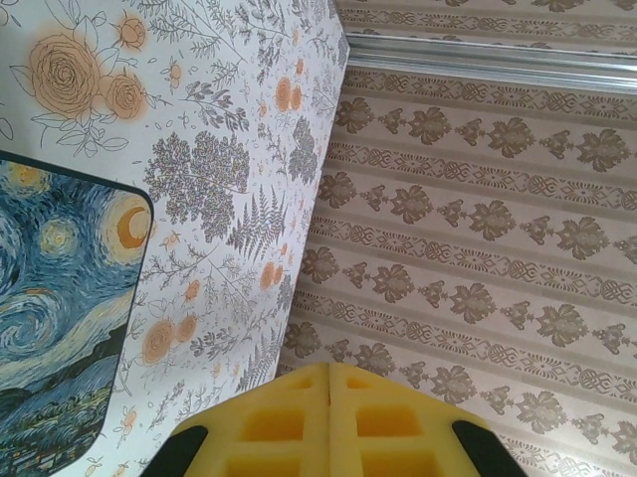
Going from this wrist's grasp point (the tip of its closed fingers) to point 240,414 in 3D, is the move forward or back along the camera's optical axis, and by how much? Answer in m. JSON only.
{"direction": "back", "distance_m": 0.026}

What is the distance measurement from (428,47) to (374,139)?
0.176 meters

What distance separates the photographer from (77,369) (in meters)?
0.164

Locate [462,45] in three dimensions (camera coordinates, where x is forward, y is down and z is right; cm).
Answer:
(63.7, -32.2, 23.3)

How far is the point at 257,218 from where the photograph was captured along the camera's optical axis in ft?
1.538

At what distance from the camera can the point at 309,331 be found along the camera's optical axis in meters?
0.708

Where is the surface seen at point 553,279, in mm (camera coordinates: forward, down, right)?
(609, 64, 367)

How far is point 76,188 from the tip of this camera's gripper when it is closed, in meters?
0.119

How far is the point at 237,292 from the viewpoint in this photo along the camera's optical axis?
463mm

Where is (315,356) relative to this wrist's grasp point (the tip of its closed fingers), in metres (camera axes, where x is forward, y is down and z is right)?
(0.608, 0.178, -0.014)

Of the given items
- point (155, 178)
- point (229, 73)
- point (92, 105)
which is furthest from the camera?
point (229, 73)

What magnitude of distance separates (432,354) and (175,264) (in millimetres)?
476

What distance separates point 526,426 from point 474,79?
57.6cm

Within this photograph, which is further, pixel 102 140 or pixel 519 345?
pixel 519 345

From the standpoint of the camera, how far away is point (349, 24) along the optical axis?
655 mm

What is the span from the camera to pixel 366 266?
0.689 metres

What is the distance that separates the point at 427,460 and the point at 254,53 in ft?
1.303

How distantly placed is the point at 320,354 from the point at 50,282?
59.7cm

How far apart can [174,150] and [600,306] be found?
63.9cm

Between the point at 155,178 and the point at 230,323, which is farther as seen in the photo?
the point at 230,323

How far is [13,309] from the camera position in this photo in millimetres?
132

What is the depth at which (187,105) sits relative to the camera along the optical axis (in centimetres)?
30.5

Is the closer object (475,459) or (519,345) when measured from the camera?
(475,459)

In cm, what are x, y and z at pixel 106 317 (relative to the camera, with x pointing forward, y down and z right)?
(17.4, 3.5, -9.7)

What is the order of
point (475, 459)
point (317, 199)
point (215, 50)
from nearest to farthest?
point (475, 459), point (215, 50), point (317, 199)

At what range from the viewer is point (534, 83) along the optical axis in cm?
63.1

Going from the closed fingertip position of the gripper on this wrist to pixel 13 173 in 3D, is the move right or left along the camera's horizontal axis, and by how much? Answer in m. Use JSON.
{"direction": "left", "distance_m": 0.100}
